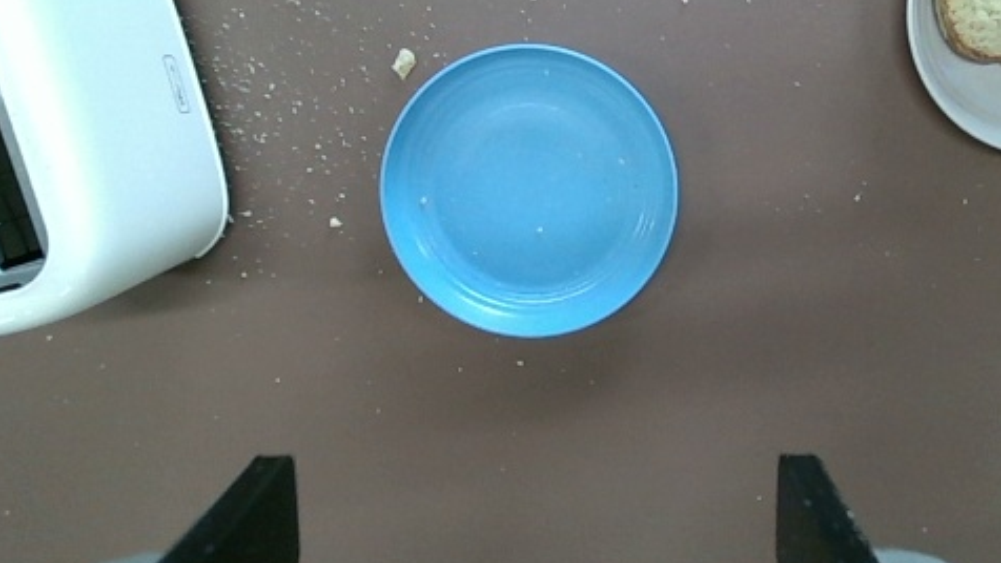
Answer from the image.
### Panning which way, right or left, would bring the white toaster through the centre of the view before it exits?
left

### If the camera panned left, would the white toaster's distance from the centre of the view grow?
no

